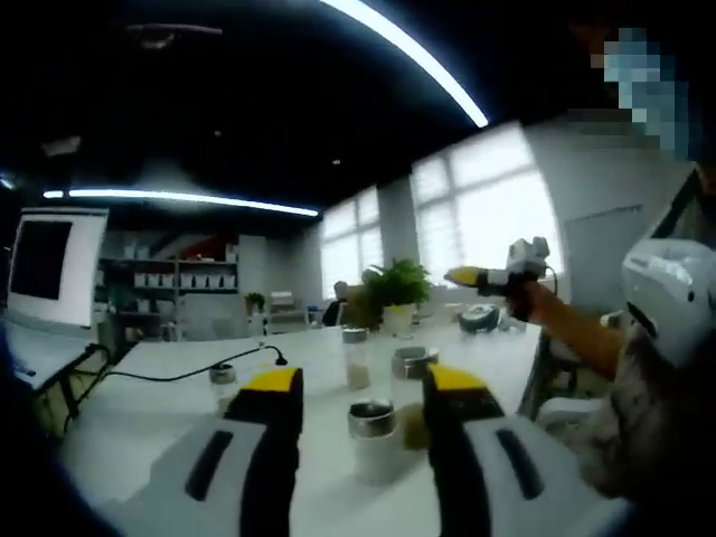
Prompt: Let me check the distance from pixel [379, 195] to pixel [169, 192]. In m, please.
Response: They're about 3.427 meters apart.

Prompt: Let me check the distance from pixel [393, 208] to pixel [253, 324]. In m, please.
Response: They're about 2.509 meters apart.

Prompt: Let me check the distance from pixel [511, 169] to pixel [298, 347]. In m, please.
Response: They're about 2.626 meters apart.

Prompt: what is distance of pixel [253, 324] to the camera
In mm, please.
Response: It's 2614 millimeters away.

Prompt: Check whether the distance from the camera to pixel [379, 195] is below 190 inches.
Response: yes

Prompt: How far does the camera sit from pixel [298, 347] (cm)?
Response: It's roughly 87.5 centimeters from the lens.

